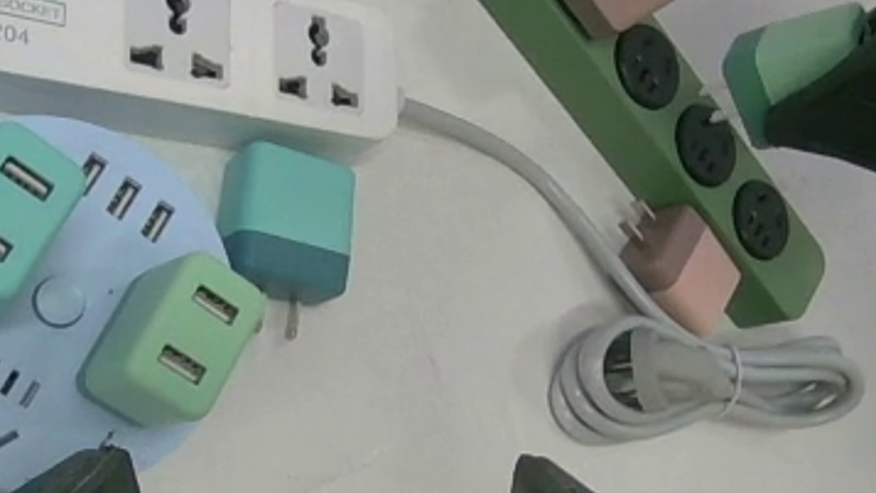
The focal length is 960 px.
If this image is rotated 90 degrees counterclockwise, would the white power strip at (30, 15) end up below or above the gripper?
below
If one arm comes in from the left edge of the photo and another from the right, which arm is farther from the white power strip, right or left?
right
